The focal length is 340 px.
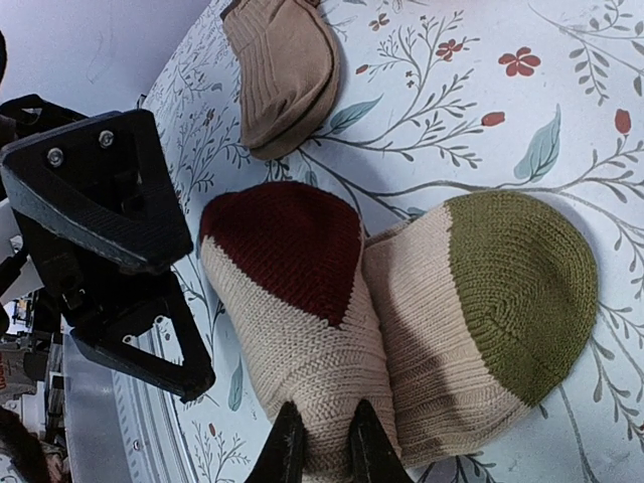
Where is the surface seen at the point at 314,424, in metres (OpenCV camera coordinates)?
(-0.002, 0.045, 0.075)

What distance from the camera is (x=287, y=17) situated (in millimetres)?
219

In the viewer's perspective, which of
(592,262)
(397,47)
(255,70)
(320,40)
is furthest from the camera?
(255,70)

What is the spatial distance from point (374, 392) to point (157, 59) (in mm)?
682

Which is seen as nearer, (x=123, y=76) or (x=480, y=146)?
(x=480, y=146)

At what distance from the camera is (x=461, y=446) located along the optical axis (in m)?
0.084

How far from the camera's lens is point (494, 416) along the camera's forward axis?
79mm

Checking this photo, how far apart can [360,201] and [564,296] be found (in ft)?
0.293

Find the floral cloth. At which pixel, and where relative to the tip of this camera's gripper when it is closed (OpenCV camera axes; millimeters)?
[523,111], offset (71, -99, 11)

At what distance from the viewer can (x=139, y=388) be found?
9.80 inches

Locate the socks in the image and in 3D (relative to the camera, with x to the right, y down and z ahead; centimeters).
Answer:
(302, 332), at (-0.6, 2.5, 8.9)

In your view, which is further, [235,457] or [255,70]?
[255,70]

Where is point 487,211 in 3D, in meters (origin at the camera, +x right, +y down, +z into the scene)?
(0.049, -0.008, 0.094)

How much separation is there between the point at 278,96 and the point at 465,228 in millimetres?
147

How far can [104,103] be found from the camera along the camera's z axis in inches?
22.04

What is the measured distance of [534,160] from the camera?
9.9cm

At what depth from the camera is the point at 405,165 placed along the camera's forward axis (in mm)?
134

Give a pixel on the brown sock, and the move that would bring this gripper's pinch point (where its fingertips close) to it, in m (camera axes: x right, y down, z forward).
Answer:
(287, 70), offset (-0.024, -0.159, 0.106)

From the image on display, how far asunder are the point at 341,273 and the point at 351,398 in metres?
0.039

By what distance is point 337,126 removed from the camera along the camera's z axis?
16.7cm
